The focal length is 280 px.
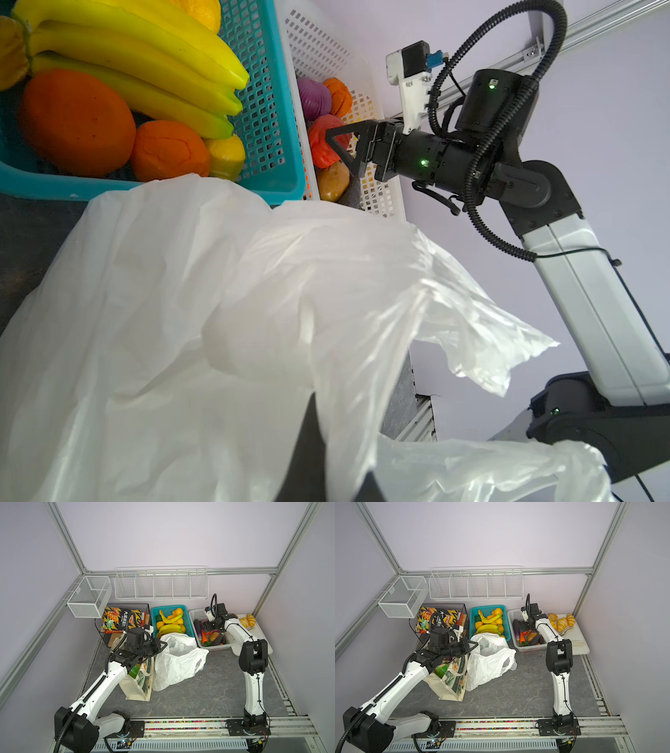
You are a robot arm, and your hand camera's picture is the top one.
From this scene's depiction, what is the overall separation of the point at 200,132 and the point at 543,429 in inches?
18.90

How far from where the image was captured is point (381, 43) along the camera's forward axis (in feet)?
1.865

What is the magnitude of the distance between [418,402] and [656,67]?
82.0 cm

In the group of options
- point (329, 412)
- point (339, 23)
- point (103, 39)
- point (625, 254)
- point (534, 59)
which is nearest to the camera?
point (329, 412)

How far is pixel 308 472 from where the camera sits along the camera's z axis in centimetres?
6.1

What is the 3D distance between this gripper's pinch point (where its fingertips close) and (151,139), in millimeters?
269

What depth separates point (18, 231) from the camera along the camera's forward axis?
8.27 inches

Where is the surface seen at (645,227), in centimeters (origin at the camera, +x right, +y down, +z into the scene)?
(59.0, -4.1, 56.5)

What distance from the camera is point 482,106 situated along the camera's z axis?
12.19 inches

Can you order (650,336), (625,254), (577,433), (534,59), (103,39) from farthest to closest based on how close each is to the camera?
1. (534,59)
2. (625,254)
3. (577,433)
4. (650,336)
5. (103,39)

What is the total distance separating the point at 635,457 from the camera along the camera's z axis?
28.1cm

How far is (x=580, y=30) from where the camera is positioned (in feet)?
1.934

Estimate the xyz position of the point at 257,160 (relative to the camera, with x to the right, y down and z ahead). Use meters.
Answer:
(-0.098, -0.107, 0.353)

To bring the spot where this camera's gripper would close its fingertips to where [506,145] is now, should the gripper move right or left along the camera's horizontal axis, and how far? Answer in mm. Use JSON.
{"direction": "right", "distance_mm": 188}

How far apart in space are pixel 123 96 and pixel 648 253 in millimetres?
857

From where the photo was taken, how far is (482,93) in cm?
30.9

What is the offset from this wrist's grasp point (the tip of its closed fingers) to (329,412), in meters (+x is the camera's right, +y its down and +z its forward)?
(0.004, -0.008, -0.016)

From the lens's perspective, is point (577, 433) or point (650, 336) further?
point (577, 433)

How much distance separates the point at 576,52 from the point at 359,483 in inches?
34.22

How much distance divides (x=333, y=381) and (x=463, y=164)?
1.026 ft

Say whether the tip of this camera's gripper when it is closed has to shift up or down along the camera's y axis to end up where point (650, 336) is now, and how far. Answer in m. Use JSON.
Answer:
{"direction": "down", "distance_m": 0.024}

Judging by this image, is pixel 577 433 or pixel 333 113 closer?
pixel 577 433

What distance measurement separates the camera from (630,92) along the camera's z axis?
573mm

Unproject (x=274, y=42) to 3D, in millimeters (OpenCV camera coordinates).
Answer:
(-73, -235, 334)

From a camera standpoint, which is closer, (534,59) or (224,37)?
(224,37)

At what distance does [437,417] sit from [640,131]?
0.734 meters

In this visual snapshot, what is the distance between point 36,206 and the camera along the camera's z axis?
0.220m
